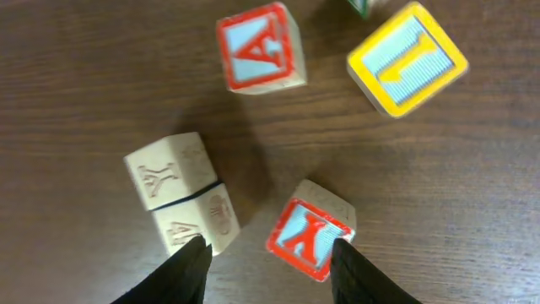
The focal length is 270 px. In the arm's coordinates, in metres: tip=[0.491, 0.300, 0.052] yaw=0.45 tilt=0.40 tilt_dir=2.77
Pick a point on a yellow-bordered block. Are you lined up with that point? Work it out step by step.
Yellow-bordered block: at (407, 58)
Where the gripper would land: (284, 223)
Offset right in the image ≈ 0.044 m
Offset up in the image ≈ 0.068 m
Image right, in the arm's axes = (cos(yaw), sin(yaw)) = (cos(0.45), sin(0.45)) = (0.900, 0.435)
Image up, in the arm's axes = (-sin(yaw), cos(yaw)) = (-0.435, 0.900)
Move = offset right × image right + offset up × image up = 0.044 × (0.900, 0.435) + 0.068 × (-0.435, 0.900) = (0.010, 0.080) m
New position = tip + move = (0.491, 0.300) + (0.010, 0.080) = (0.501, 0.380) m
Distance to move = √(0.010² + 0.080²) = 0.081 m
Lined up (within 0.02 m)? 0.081 ≥ 0.02, so no
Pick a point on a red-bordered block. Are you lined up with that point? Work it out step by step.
Red-bordered block: at (308, 230)
Where the gripper would land: (284, 223)
Offset right in the image ≈ 0.010 m
Offset up in the image ≈ -0.002 m
Image right, in the arm's axes = (cos(yaw), sin(yaw)) = (cos(0.45), sin(0.45)) = (0.900, 0.435)
Image up, in the arm's axes = (-sin(yaw), cos(yaw)) = (-0.435, 0.900)
Move = offset right × image right + offset up × image up = 0.010 × (0.900, 0.435) + (-0.002) × (-0.435, 0.900) = (0.010, 0.003) m
New position = tip + move = (0.491, 0.300) + (0.010, 0.003) = (0.501, 0.303) m
Distance to move = √(0.010² + 0.003²) = 0.010 m
Lined up (within 0.02 m)? 0.010 < 0.02, so yes
